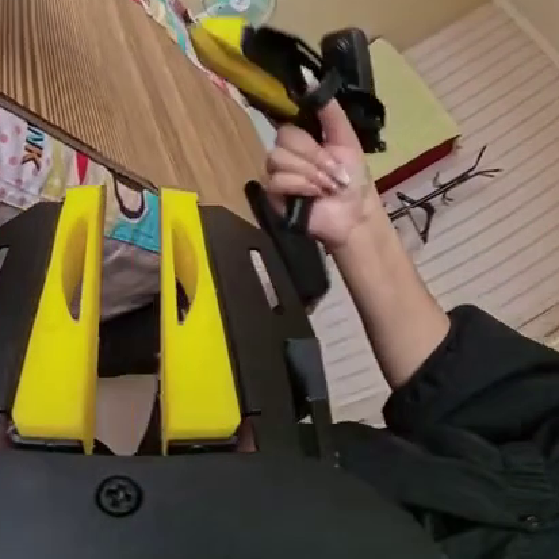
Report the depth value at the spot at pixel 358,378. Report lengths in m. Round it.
3.52 m
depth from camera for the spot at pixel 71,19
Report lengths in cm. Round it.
54 cm
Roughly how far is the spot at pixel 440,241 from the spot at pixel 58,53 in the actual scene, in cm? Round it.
340 cm
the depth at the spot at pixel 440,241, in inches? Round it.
132 in
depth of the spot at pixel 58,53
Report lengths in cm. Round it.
46 cm
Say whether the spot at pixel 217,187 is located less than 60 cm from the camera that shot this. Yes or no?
No
